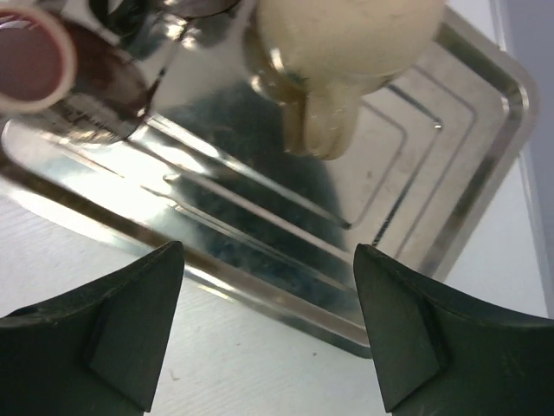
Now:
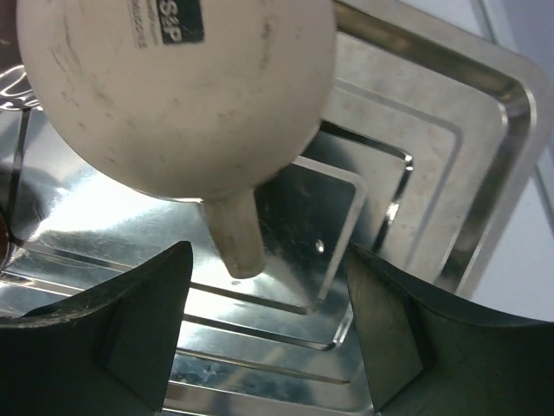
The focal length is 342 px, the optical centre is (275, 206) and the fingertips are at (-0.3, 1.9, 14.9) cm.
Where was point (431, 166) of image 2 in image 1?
[454, 133]
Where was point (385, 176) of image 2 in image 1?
[423, 132]
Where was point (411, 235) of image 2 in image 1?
[433, 182]
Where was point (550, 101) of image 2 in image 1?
[536, 104]
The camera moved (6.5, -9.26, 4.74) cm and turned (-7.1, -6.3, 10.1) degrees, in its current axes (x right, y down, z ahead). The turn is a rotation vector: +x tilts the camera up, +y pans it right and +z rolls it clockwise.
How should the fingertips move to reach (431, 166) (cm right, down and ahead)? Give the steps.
Same point in image 1: (454, 133)
Lens distortion: small
With the camera's turn undone = (454, 133) rotated by (7.1, 6.3, -10.1) degrees = (492, 43)
Parallax in y = 43 - 166 = -123 px
Pixels from centre = 43 - 206 = -163 px
Depth = (focal length * move down - pixels from centre * move ahead) / parallax = (342 * (-9.26) - (-163) * 4.74) / (-123) = (-3166.92 - (-772.62)) / (-123) = -2394.3 / (-123) = 19.5 cm
Right of the camera = (x - centre x) * depth / focal length = (431 - 275) * 19.5 / 342 = 8.9 cm
Down from the camera = (y - centre y) * depth / focal length = (166 - 206) * 19.5 / 342 = -2.3 cm
From the fingertips = (right, down, depth) - fingertips = (8.9, -2.3, 19.5) - (-0.3, 1.9, 14.9) = (9.2, -4.2, 4.6) cm
Would closing now pinch that exact spot? no
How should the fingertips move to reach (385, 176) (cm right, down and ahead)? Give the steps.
Same point in image 1: (423, 132)
Lens distortion: small
With the camera's turn undone = (423, 132) rotated by (7.1, 6.3, -10.1) degrees = (456, 50)
Parallax in y = 50 - 176 = -126 px
Pixels from centre = 50 - 206 = -156 px
Depth = (focal length * move down - pixels from centre * move ahead) / parallax = (342 * (-9.26) - (-156) * 4.74) / (-126) = (-3166.92 - (-739.44)) / (-126) = -2427.48 / (-126) = 19.3 cm
Right of the camera = (x - centre x) * depth / focal length = (385 - 275) * 19.3 / 342 = 6.2 cm
Down from the camera = (y - centre y) * depth / focal length = (176 - 206) * 19.3 / 342 = -1.7 cm
From the fingertips = (right, down, depth) - fingertips = (6.2, -1.7, 19.3) - (-0.3, 1.9, 14.9) = (6.5, -3.6, 4.4) cm
Would closing now pinch that exact spot? no
